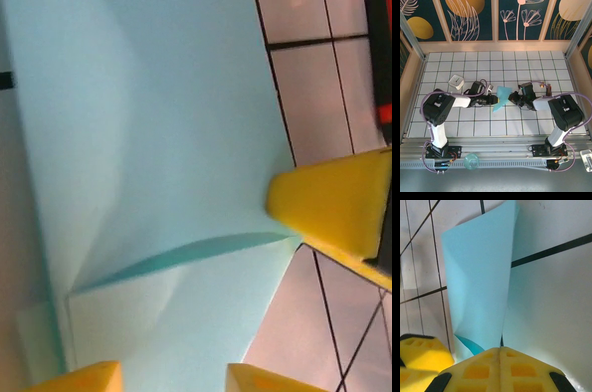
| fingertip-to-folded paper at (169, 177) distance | 7.1 centimetres |
